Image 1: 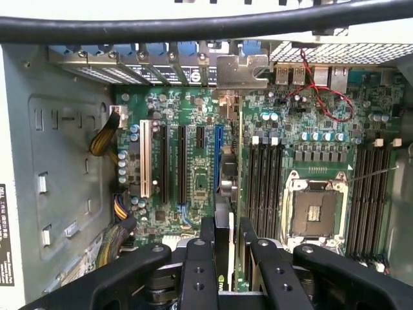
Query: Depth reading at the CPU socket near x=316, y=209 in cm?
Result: 29.8
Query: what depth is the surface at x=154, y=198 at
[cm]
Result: 29.7
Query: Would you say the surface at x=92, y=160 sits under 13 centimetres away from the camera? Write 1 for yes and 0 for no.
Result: 0
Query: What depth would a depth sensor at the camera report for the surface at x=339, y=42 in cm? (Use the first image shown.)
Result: 13.1
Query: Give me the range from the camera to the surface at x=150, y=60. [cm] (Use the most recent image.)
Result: 17.3
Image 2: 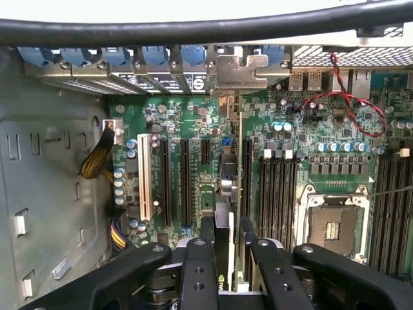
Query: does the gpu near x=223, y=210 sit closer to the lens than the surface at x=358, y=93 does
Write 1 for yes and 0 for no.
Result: 1
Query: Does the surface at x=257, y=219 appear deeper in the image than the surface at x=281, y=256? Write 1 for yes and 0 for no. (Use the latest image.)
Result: 1
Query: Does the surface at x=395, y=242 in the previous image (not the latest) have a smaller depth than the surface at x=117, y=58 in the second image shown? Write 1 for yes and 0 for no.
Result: 0
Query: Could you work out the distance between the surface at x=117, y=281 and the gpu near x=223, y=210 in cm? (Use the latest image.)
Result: 7.6
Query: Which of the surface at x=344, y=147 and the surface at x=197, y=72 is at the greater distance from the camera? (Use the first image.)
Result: surface at x=344, y=147
